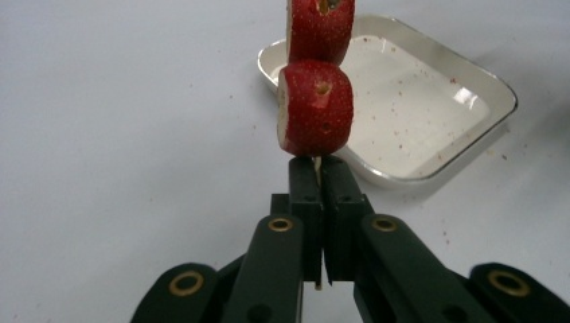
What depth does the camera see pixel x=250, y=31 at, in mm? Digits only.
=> 269
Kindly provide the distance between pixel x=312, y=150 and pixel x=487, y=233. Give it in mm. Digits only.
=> 134
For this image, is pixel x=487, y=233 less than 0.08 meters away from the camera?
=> no
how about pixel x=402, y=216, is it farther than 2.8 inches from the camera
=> yes
